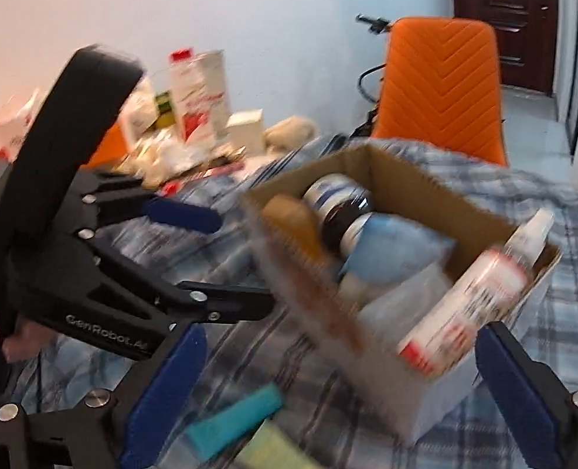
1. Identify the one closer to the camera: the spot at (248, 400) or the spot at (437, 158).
spot at (248, 400)
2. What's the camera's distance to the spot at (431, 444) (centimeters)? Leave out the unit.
19.0
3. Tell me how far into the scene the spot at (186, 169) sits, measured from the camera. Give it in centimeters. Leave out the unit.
55.4
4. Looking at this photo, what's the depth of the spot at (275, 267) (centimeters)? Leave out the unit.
28.0
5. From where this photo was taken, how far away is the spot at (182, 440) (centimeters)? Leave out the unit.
21.4
